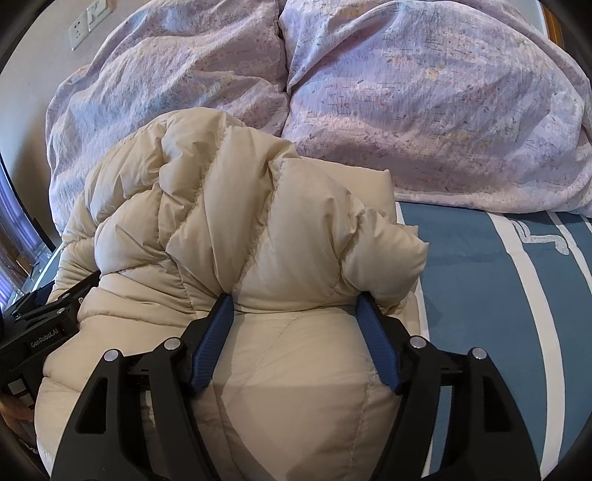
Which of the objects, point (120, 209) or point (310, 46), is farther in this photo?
point (310, 46)

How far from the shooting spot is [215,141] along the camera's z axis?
104 millimetres

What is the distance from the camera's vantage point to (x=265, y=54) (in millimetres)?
195

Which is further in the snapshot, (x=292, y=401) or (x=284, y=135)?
(x=284, y=135)

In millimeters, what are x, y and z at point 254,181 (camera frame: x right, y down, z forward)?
(-18, -26, 97)

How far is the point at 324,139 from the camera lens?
0.20 meters

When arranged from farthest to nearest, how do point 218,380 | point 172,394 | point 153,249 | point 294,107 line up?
point 294,107 → point 153,249 → point 218,380 → point 172,394

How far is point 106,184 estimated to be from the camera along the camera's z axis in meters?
0.10

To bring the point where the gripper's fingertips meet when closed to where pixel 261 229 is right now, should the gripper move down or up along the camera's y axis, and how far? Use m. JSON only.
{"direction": "up", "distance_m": 0.041}

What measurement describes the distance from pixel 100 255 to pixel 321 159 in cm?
20.5

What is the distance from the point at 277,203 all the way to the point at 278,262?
2.5cm

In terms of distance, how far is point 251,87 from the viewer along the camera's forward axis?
0.696 feet

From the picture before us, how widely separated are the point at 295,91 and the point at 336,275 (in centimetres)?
22.1

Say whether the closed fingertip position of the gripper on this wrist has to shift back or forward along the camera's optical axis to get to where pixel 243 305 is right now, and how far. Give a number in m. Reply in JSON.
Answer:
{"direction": "back", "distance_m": 0.021}

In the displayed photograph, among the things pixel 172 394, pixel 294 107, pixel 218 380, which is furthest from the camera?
pixel 294 107

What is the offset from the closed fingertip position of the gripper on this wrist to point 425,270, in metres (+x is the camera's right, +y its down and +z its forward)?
(0.099, -0.014, 0.026)

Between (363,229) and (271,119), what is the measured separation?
0.20 metres

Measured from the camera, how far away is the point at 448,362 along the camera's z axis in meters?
0.06

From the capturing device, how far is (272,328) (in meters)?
0.10

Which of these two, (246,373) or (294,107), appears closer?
(246,373)

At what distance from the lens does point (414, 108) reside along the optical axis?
157 millimetres

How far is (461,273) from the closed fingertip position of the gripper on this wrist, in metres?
0.13

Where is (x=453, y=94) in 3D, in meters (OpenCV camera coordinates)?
(0.136, -0.127, 0.131)

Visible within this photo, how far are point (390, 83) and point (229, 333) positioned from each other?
22.2cm

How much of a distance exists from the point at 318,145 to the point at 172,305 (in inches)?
7.37

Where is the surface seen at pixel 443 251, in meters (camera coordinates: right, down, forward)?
(0.124, 0.009, 0.163)

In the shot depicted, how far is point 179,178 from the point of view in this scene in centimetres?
9.7
